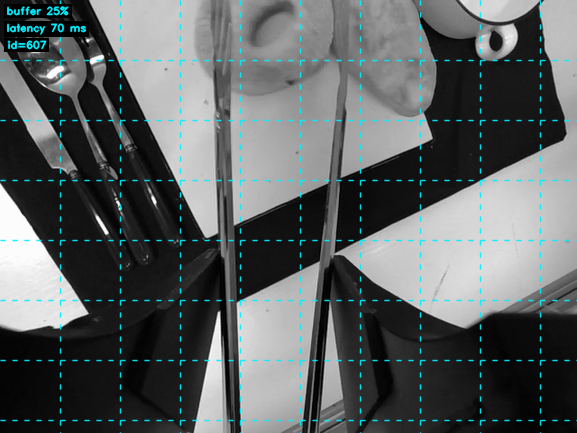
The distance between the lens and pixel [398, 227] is 0.345 metres.
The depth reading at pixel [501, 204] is 0.367 metres.
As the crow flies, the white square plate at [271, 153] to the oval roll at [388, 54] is 0.111 metres.
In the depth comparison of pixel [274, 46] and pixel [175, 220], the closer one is pixel [274, 46].
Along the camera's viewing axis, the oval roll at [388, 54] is 0.249 metres out.
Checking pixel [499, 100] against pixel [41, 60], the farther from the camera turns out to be pixel [499, 100].
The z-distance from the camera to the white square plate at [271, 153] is 0.285 metres.
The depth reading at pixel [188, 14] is 0.248 metres.
